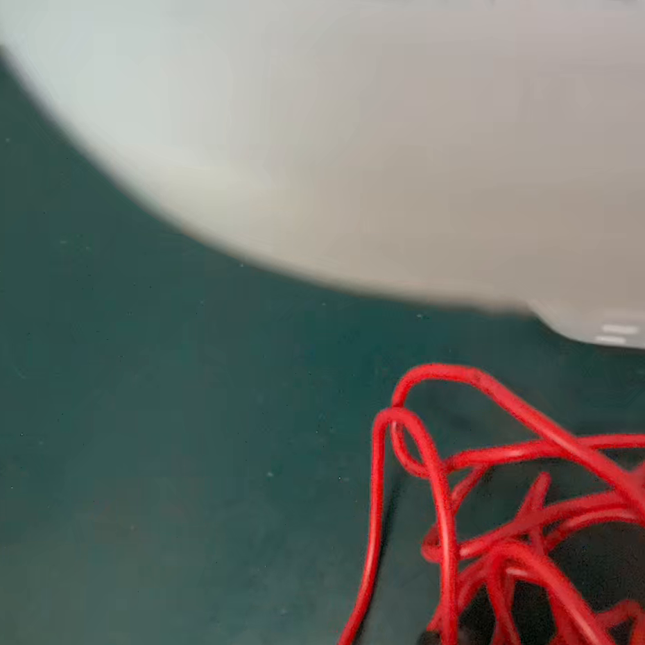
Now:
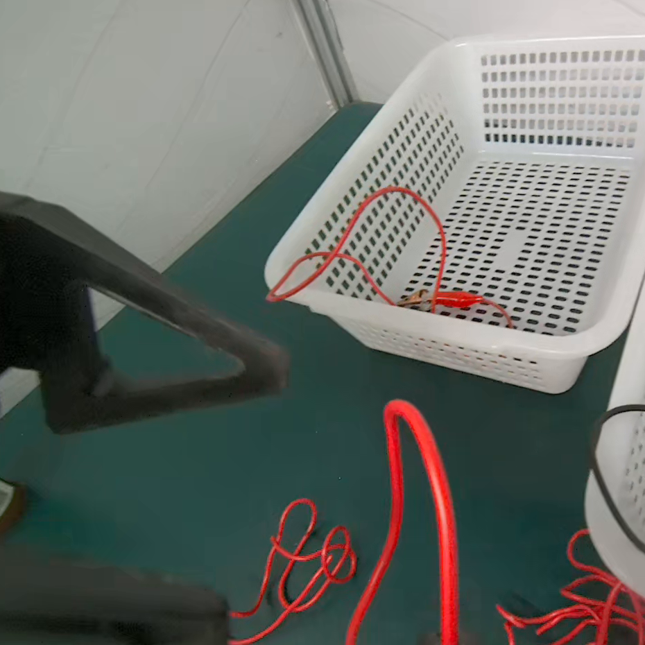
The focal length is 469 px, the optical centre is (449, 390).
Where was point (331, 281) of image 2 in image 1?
out of view
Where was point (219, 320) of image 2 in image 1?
moved
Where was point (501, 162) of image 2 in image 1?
out of view
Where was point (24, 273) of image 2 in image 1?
moved
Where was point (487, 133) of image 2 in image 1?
out of view
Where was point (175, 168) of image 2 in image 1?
out of view
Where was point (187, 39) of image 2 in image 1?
out of view
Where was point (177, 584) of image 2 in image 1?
moved
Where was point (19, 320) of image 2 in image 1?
moved
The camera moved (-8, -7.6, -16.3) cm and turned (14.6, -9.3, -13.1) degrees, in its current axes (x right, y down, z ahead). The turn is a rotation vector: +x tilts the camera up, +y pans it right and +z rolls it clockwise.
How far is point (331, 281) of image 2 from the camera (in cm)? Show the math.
Match in image 1: out of view, so can't triangulate
Estimated depth ≈ 39.6 cm
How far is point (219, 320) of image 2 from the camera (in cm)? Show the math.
Match in image 1: it moved, so can't triangulate
Estimated depth ≈ 14.1 cm
